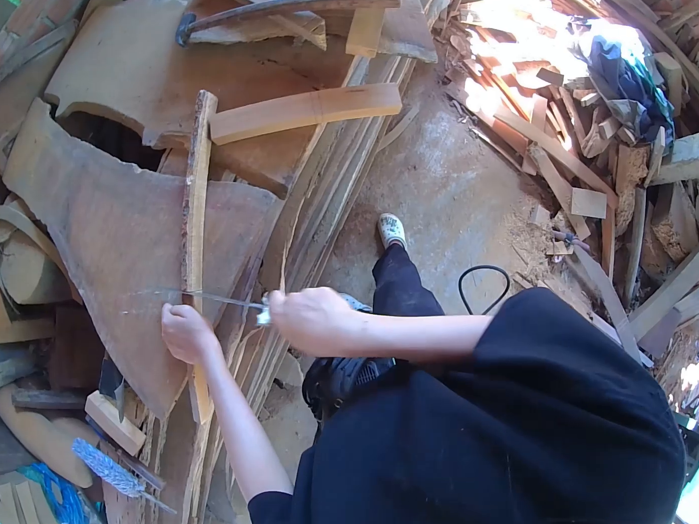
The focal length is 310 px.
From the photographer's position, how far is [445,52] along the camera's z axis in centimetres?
133.5

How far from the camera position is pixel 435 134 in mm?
1308

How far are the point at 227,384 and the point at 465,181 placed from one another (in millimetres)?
1296

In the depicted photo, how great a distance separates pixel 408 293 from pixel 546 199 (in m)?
1.113

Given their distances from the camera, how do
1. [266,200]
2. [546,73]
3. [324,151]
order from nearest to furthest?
[266,200]
[324,151]
[546,73]

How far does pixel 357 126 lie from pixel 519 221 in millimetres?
971

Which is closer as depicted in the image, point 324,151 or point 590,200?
point 324,151

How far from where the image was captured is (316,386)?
14.93 inches

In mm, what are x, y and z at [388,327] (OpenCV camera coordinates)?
(36, 60, 277)

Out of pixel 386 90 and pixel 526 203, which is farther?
pixel 526 203

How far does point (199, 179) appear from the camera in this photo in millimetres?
402

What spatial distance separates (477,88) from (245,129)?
4.489ft

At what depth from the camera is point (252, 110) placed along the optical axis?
40.0cm

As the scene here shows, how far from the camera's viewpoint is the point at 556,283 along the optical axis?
1313 mm

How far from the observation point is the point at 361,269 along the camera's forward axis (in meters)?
1.290

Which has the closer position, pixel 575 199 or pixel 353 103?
pixel 353 103

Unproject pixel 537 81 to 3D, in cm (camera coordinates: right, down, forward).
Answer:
(91.6, -87.9, 109.4)

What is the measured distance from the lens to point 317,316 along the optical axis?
0.949ft

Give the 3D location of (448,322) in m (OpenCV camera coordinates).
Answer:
(0.096, 0.058, 0.283)

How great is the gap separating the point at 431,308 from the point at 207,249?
0.442 m

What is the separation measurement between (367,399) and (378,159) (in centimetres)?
115.7

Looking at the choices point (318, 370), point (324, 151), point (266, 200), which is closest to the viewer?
point (318, 370)

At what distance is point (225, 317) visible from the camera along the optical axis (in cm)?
57.9
